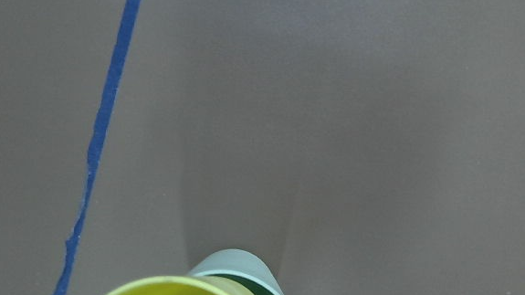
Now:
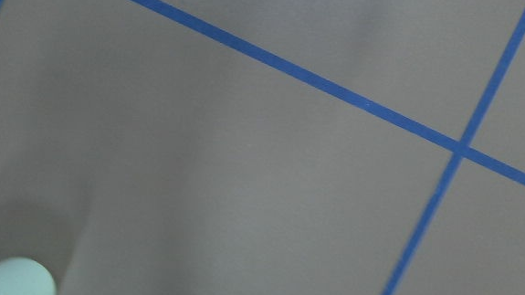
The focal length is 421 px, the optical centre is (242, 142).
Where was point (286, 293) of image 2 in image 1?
out of view
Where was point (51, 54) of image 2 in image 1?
[251, 12]
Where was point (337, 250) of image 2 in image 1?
out of view
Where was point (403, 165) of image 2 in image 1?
out of view
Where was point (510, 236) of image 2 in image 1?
out of view
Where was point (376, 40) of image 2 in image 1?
out of view
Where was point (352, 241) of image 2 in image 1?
out of view
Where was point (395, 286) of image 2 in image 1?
out of view
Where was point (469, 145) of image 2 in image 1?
out of view
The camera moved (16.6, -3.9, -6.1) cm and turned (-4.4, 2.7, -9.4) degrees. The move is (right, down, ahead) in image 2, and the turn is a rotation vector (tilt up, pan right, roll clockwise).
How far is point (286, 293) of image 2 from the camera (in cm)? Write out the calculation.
Same point in image 1: out of view, so can't triangulate
Estimated depth ≈ 37.4 cm
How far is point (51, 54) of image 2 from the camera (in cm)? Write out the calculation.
Same point in image 1: (251, 12)
Lens distortion: small
With the camera's turn undone = (251, 12) rotated by (4.4, -2.7, 9.4) degrees = (256, -22)
Disparity in x = 256 − 51 = 205 px
Pixels from centre = 256 − 242 = 14 px
Depth = (focal length × move right − pixels from centre × move ahead) / disparity = (421 × 16.6 − 14 × (-6.1)) / 205 = (6988.6 − (-85.4)) / 205 = 7074 / 205 = 34.5 cm
